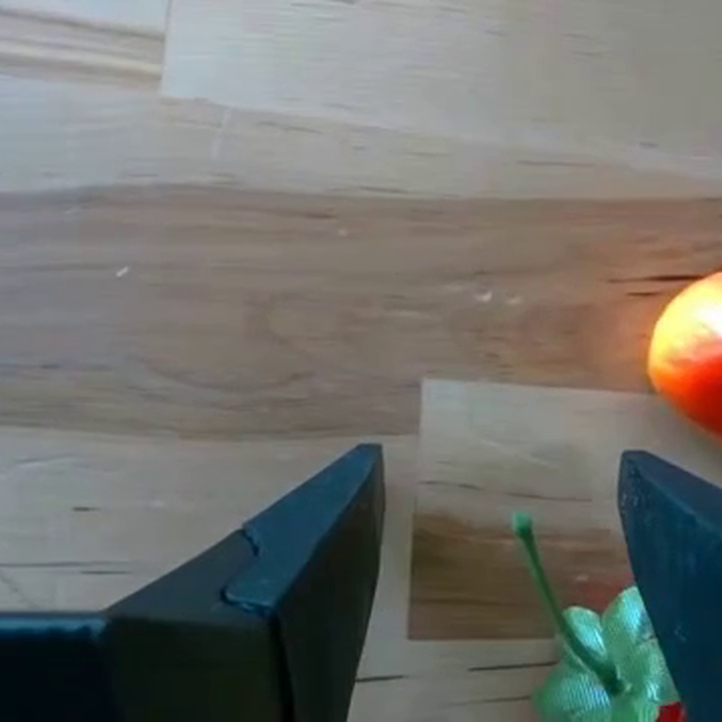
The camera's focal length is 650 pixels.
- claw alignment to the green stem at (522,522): Right 0.4 cm; down 0.9 cm
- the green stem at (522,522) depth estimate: 11.3 cm
